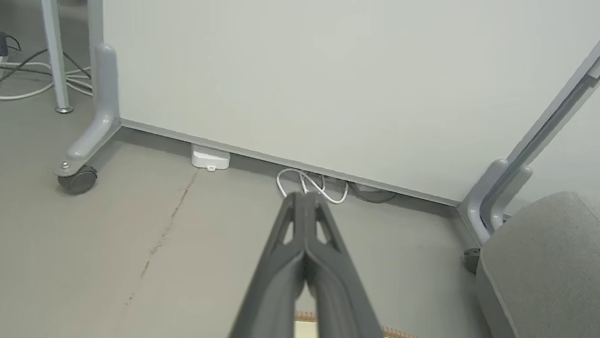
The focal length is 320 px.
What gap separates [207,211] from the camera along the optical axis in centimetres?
69.8

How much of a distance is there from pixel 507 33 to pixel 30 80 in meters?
1.187

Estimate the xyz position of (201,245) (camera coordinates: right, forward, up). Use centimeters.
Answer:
(-19.1, 62.8, -14.9)

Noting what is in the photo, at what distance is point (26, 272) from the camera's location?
498 mm

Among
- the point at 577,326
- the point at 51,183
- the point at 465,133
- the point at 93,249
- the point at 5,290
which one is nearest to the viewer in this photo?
the point at 577,326

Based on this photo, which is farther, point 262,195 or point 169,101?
point 262,195

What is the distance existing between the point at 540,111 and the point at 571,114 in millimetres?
74

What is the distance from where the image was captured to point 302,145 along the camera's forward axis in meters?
0.775

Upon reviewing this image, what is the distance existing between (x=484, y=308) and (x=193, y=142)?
738 mm

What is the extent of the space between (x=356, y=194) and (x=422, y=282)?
29.1cm

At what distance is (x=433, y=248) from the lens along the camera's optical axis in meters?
0.804

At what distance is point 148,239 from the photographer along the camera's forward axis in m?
0.606

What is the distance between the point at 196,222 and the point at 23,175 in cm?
35.3

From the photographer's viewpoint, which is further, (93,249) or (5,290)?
(93,249)

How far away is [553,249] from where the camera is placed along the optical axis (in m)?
0.495

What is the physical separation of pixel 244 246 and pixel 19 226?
1.289ft

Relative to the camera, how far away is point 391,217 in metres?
0.858

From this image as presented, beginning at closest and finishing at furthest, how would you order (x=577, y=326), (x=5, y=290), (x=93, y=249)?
1. (x=577, y=326)
2. (x=5, y=290)
3. (x=93, y=249)

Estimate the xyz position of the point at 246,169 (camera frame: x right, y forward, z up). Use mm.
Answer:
(-138, 845, -3)

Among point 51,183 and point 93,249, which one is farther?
point 51,183

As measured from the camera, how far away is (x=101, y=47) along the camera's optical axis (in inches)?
25.50

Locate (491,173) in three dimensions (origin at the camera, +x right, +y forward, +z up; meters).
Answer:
(0.496, 0.804, -0.011)

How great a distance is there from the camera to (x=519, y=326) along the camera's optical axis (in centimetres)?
50.6
